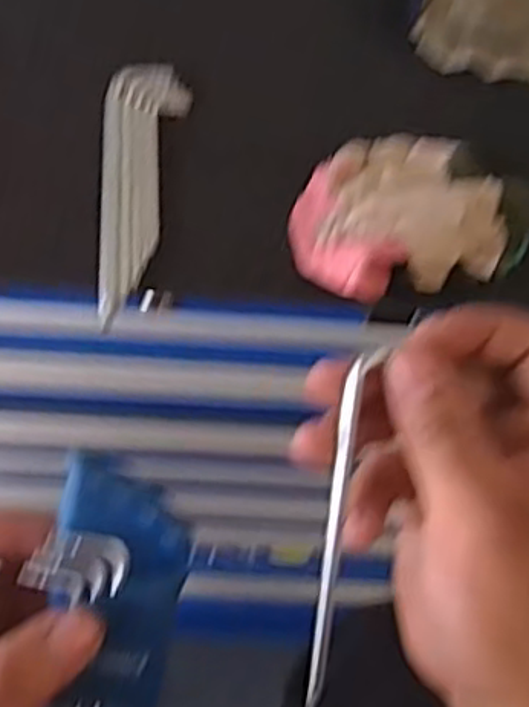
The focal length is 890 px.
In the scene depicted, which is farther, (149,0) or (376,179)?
(149,0)

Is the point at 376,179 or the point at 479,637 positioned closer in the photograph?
the point at 479,637

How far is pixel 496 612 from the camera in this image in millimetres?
259

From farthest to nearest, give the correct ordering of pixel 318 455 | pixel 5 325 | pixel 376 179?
pixel 5 325 → pixel 376 179 → pixel 318 455

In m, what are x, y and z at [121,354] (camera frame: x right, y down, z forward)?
(-0.124, 0.001, 0.764)

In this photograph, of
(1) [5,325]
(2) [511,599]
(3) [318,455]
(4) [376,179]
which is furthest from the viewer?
(1) [5,325]

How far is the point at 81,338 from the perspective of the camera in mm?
754

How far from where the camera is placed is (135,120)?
653 mm

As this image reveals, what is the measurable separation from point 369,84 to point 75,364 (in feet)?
1.137

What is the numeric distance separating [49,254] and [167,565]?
537mm

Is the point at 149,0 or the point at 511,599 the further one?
the point at 149,0

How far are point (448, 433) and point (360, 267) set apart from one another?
29.8 cm

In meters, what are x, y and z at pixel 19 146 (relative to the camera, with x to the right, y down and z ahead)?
(-0.214, -0.180, 0.765)

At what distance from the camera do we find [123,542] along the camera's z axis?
277 mm

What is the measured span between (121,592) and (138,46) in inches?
23.24

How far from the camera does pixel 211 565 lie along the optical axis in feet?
3.344

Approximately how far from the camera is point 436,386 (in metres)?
0.278

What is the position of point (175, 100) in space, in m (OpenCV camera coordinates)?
(-0.067, -0.190, 0.662)

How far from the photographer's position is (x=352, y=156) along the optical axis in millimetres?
637

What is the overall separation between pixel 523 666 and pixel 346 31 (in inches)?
23.79

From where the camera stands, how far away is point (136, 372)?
77.4 cm

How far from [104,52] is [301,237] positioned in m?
0.290

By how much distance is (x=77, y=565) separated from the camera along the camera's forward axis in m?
0.275
